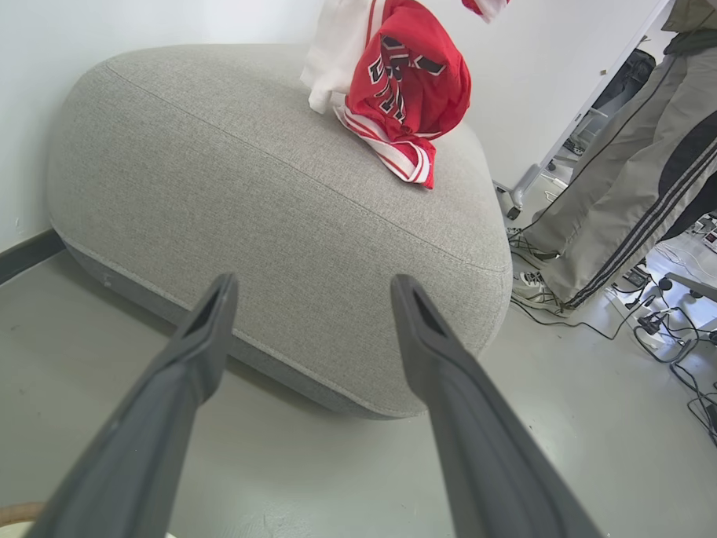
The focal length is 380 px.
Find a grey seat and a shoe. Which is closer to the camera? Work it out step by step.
Grey seat: at (213, 181), depth ≈ 39.2 cm
Shoe: at (534, 295), depth ≈ 111.8 cm
Depths: 39.2 < 111.8
Answer: grey seat
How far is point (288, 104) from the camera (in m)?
0.448
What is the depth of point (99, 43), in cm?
46.2
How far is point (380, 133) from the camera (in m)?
0.441
